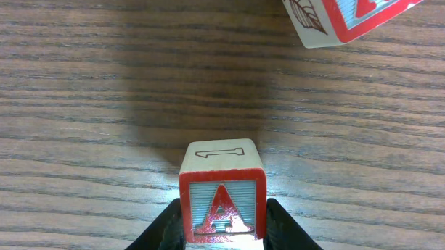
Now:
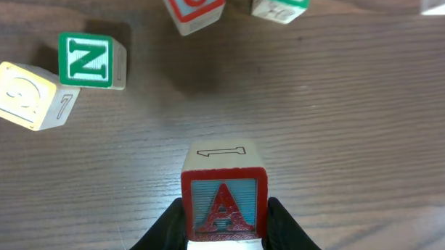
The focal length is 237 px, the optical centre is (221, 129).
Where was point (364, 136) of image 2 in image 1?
out of view
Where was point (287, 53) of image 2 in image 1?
out of view
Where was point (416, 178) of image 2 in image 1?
out of view
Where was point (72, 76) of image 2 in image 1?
out of view
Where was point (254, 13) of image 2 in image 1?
out of view
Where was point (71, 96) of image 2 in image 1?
out of view
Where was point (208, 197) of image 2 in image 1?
moved
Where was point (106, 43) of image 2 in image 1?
out of view
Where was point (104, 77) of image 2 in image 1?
out of view
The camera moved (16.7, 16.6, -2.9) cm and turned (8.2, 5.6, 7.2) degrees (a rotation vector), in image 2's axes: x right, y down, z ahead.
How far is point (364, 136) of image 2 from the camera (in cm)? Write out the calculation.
Same point in image 1: out of view, so can't triangulate
Depth by eye ≈ 19.6 cm
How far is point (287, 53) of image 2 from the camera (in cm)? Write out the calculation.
Same point in image 1: out of view, so can't triangulate
Depth by eye ≈ 17.8 cm
